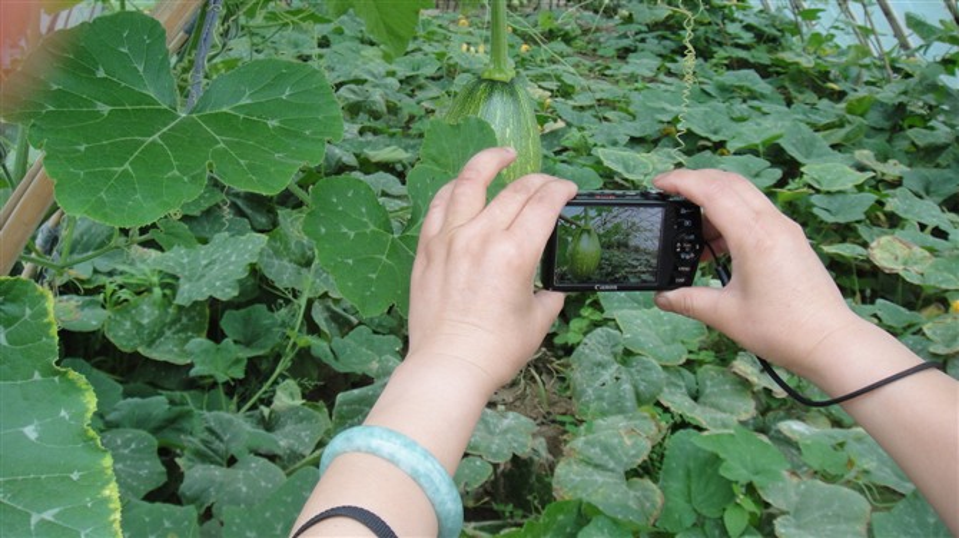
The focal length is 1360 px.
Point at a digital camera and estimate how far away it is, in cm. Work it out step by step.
Pixel: (623, 243)
Edge pixels: (543, 255), (702, 232)
Size in the image = √((702 − 543)² + (255 − 232)²) = 161 px
Actual size ≈ 10.2 cm
Distance from the camera = focal length × actual size / size in the image = 1360 × 10.2 / 161 = 86.2 cm
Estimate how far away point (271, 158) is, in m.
0.83
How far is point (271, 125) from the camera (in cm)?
84.2
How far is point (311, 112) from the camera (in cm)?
85.4
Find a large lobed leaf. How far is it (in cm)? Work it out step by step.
Pixel: (372, 228)
Edge pixels: (334, 279), (471, 119)
Size in the image = √((471 − 334)² + (279 − 119)²) = 211 px
Actual size ≈ 14.2 cm
Distance from the camera = focal length × actual size / size in the image = 1360 × 14.2 / 211 = 91.5 cm
